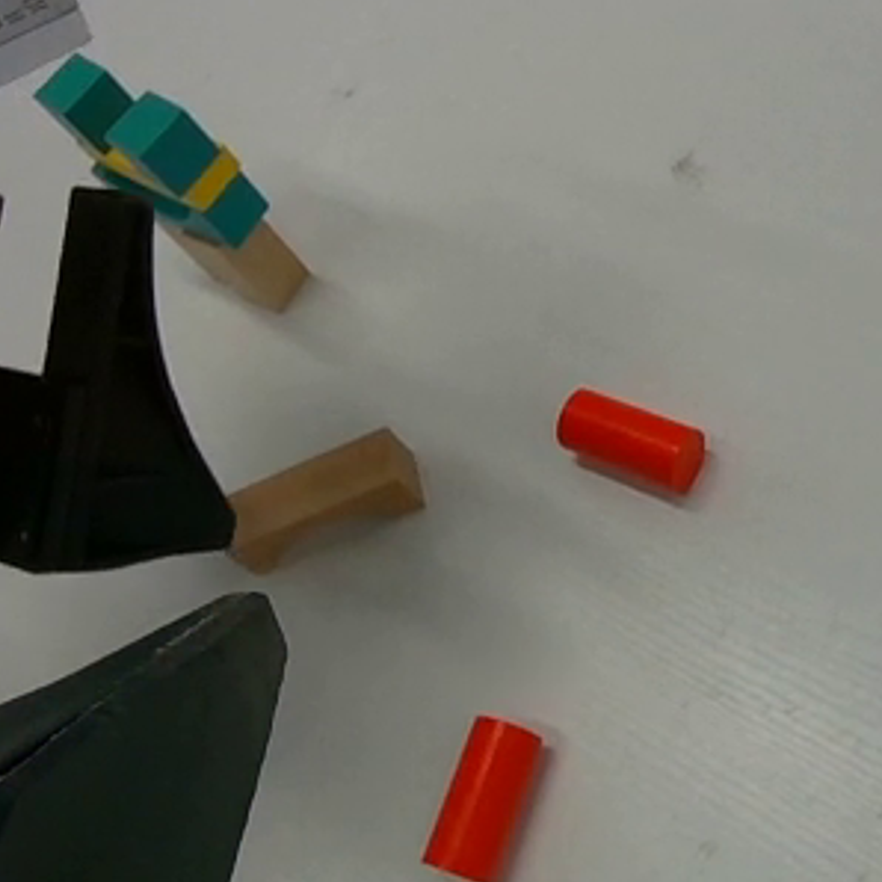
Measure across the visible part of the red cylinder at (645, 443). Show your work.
True size ~ 5.3 cm
Edge pixels: (565, 411), (702, 466)
Apparent size = sqrt((702 - 565)**2 + (466 - 411)**2) = 148 px
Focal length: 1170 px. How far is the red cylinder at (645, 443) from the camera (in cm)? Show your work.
Distance from the camera = focal length * true size / apparent size = 1170 * 5.3 / 148 = 41.9 cm
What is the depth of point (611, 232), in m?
0.484
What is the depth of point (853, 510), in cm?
39.8
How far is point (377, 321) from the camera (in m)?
0.501
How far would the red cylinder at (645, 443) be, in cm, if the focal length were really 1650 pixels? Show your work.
Distance from the camera = focal length * true size / apparent size = 1650 * 5.3 / 148 = 59.1 cm
